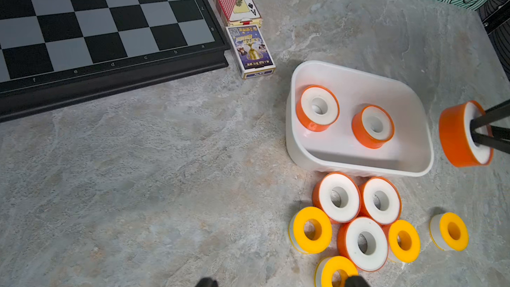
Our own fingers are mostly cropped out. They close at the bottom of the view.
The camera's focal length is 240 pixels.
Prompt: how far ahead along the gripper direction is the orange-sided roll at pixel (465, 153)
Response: The remaining forward travel before the fingers are even with the orange-sided roll at pixel (465, 153) is 169 millimetres.

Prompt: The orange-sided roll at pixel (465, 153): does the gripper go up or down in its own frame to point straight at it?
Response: For pointing at the orange-sided roll at pixel (465, 153), the required vertical shift in the gripper's own frame is down.

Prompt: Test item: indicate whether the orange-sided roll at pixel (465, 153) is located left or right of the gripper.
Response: Relative to the gripper, the orange-sided roll at pixel (465, 153) is on the right.

